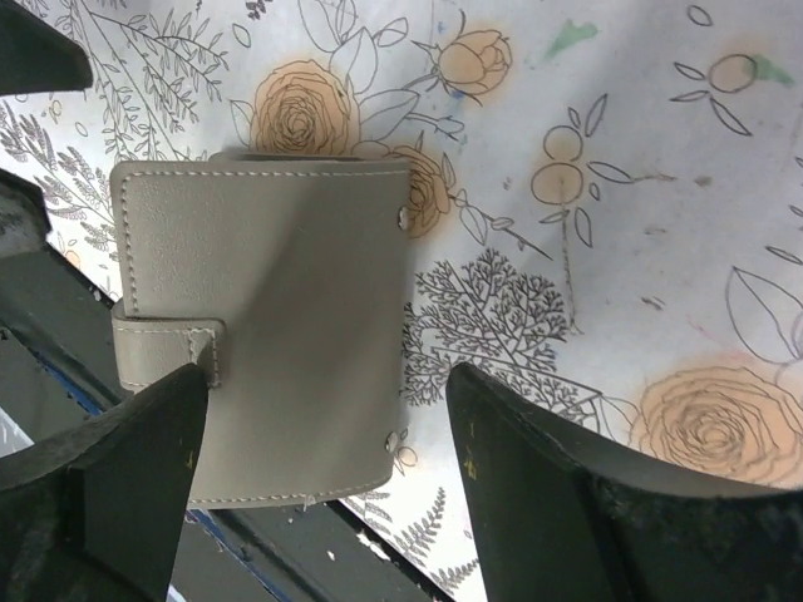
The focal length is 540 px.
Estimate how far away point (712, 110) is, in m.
0.121
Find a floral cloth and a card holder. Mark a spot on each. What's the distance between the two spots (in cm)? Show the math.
Floral cloth: pixel (617, 134), depth ~ 13.2 cm
Card holder: pixel (262, 243), depth ~ 14.4 cm
Gap across the image ~ 9.2 cm
Depth gap = 14.4 - 13.2 = 1.2 cm
Distance = sqrt(gap across the image**2 + depth gap**2) = sqrt(9.2**2 + 1.2**2) = 9.3 cm
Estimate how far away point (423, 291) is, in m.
0.169
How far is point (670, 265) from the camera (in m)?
0.134
